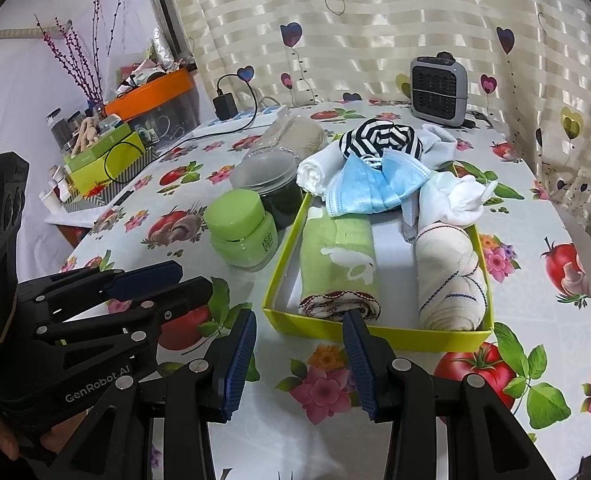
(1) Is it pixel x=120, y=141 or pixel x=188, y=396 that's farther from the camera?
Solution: pixel x=120, y=141
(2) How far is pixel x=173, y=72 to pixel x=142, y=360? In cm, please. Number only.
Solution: 77.5
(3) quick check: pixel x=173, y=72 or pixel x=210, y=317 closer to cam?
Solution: pixel x=210, y=317
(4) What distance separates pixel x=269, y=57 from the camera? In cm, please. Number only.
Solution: 53.9
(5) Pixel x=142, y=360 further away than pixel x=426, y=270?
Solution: No.
